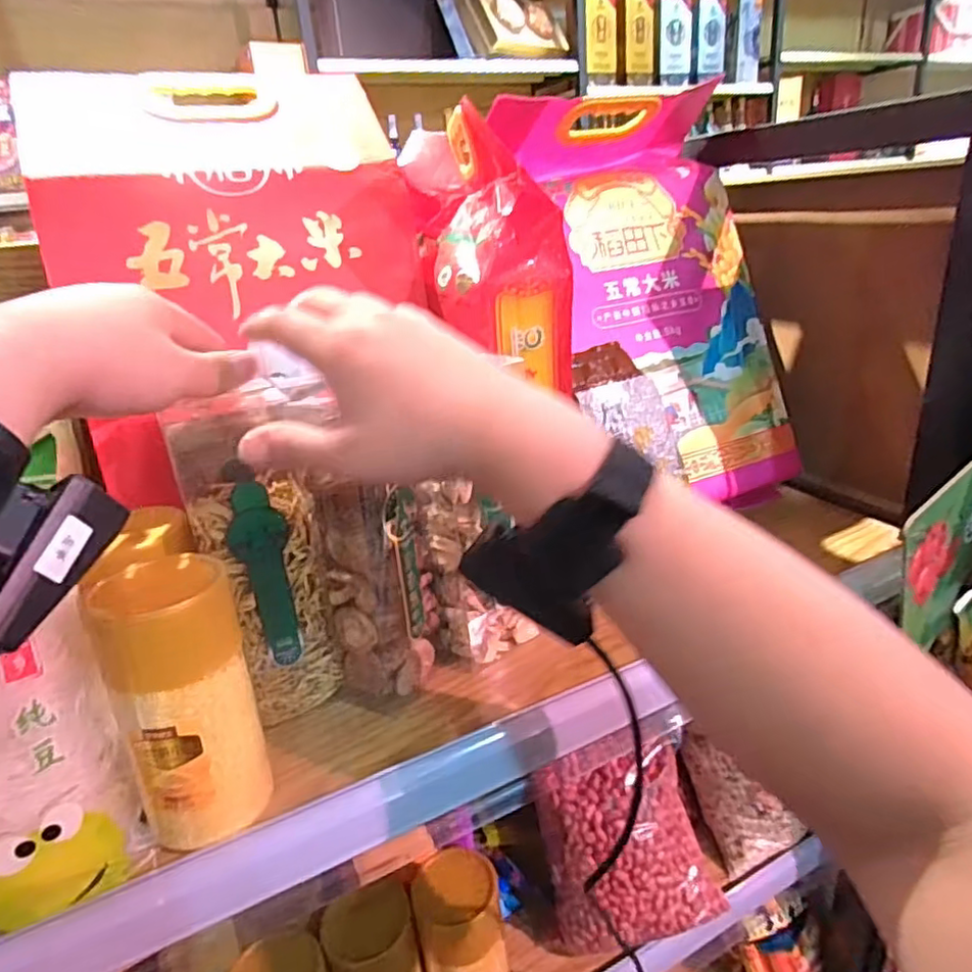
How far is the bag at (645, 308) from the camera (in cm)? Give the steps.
Endpoints: (629, 95), (721, 502)
Physical span ≈ 37.3 cm
Span in pixels = √((721 - 629)² + (502 - 95)²) = 417 px
Focal length ≈ 650 px
Depth = focal length · physical span / span in pixels = 650 · 37.3 / 417 = 58.1 cm
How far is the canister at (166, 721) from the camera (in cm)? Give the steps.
Endpoints: (145, 560), (229, 837)
Physical span ≈ 14.8 cm
Span in pixels = √((229 - 145)² + (837 - 560)²) = 289 px
Depth = focal length · physical span / span in pixels = 650 · 14.8 / 289 = 33.3 cm
